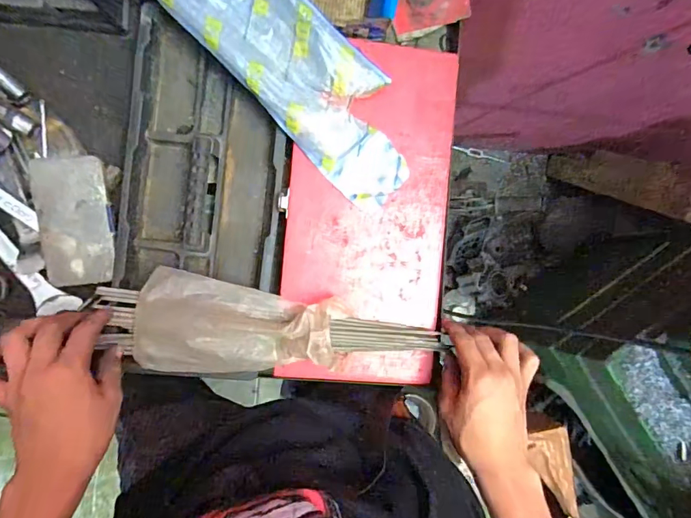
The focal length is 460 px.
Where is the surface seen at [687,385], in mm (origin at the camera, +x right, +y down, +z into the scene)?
(576, 213, 758)

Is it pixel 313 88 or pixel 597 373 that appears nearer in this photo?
pixel 313 88

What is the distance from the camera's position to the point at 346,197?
0.504 metres

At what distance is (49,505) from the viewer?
360 millimetres

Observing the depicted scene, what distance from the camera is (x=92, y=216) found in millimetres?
479

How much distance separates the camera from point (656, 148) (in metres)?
1.045

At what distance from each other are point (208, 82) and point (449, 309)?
2.971 ft

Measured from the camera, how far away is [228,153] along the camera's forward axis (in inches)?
20.42

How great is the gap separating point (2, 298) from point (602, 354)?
2.827 feet

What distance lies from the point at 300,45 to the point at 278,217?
0.576 ft

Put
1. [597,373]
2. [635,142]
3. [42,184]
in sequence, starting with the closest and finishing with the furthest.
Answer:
1. [42,184]
2. [597,373]
3. [635,142]

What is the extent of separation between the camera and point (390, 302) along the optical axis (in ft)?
1.670

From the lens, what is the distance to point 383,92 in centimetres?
49.0

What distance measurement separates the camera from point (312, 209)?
502mm

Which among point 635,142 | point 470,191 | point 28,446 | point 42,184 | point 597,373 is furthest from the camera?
point 470,191

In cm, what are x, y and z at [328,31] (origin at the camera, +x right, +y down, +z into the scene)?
(-1.7, -22.8, 46.3)

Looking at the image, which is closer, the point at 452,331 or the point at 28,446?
the point at 28,446

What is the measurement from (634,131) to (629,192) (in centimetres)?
14.5

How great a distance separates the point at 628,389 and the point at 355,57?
711 millimetres

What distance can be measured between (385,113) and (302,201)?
0.131 meters

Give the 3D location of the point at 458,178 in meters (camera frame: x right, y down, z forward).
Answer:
(0.325, -0.232, 1.317)

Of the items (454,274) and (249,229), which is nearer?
(249,229)

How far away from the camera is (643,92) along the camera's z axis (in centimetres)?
105.2
